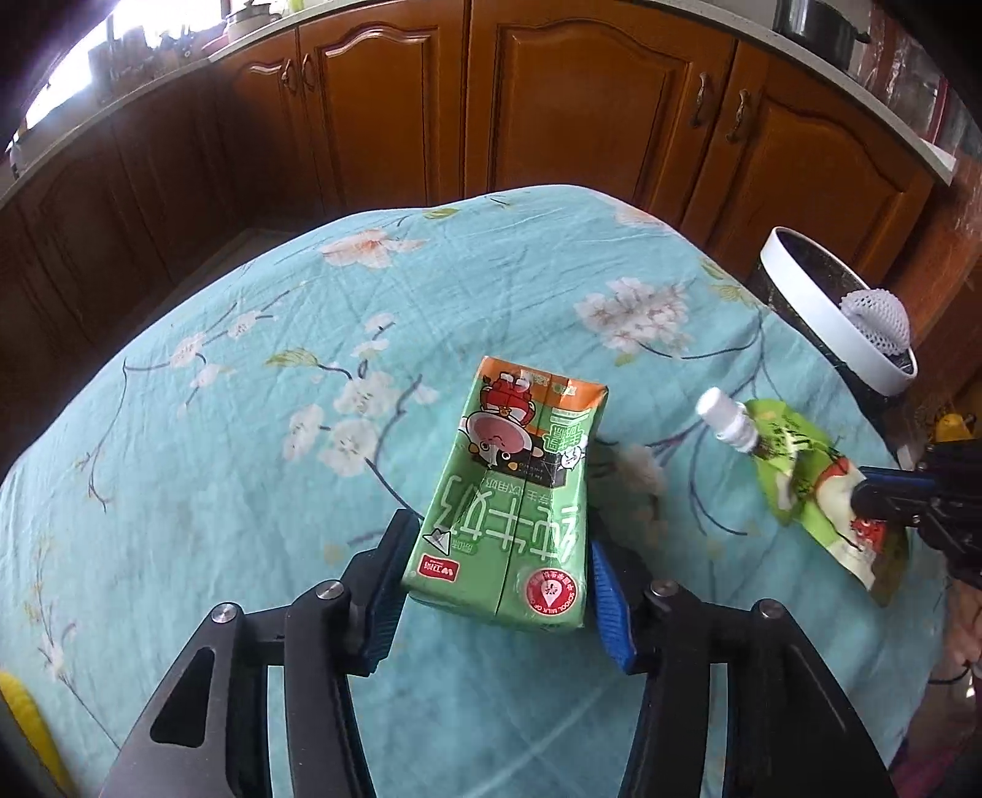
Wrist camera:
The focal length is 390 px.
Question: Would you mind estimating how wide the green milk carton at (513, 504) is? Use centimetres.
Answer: 3.8 centimetres

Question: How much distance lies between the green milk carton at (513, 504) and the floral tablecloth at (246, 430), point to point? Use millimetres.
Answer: 103 millimetres

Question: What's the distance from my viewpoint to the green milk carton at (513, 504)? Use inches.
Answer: 3.8 inches

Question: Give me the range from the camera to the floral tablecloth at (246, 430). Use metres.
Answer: 0.124 metres

